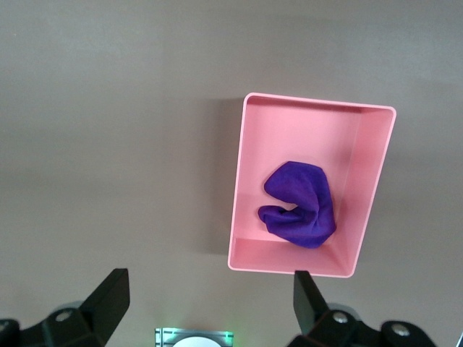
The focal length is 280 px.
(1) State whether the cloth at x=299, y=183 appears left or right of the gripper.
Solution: right
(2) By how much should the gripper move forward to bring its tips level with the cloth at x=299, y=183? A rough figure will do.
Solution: 39 centimetres
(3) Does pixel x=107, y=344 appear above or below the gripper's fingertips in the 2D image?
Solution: below
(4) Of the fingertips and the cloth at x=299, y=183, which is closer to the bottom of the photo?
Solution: the fingertips
